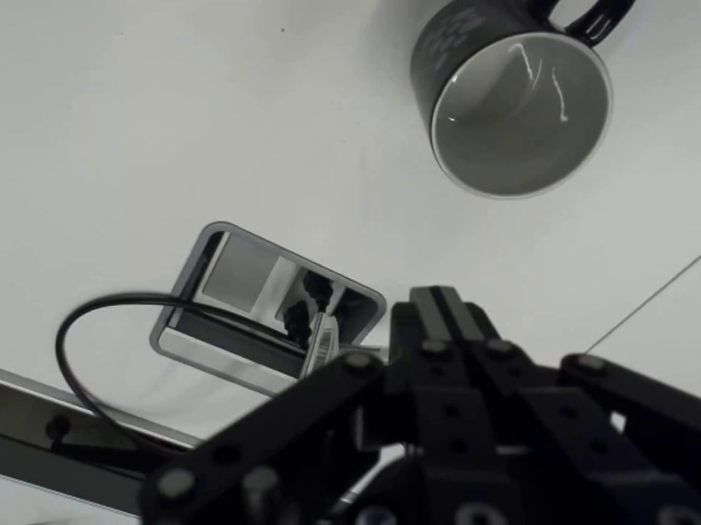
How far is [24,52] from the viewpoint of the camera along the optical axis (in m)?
0.33

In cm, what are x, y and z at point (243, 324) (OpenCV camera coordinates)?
(-9.0, 5.2, 44.9)

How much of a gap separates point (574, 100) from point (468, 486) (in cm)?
24.7

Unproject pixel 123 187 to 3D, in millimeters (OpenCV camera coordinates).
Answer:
(-163, -54, 380)

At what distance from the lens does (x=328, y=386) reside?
11.0 centimetres

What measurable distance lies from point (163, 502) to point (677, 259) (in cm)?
43.8

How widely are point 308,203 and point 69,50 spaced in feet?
0.59

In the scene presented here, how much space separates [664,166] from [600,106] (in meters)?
0.15

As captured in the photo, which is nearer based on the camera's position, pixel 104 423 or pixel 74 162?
pixel 74 162

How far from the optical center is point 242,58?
1.082ft

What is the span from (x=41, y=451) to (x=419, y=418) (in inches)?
22.66

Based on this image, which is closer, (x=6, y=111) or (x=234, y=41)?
(x=234, y=41)

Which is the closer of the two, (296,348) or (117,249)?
(117,249)

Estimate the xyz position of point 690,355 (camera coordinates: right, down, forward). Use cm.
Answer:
(28.9, 7.9, 46.4)

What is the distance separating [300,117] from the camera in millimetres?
351

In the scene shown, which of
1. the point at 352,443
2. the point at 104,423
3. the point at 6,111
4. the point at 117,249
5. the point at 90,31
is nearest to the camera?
the point at 352,443

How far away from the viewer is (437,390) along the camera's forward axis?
0.10 m

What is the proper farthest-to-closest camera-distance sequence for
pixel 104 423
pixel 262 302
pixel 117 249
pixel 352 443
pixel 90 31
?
pixel 104 423 → pixel 262 302 → pixel 117 249 → pixel 90 31 → pixel 352 443

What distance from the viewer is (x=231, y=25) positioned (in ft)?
1.05

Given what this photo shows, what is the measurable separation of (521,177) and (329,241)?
0.531 feet

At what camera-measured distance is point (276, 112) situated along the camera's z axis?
0.35m

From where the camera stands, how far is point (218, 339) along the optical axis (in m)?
0.45

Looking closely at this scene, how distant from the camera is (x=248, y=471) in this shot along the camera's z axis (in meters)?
0.09
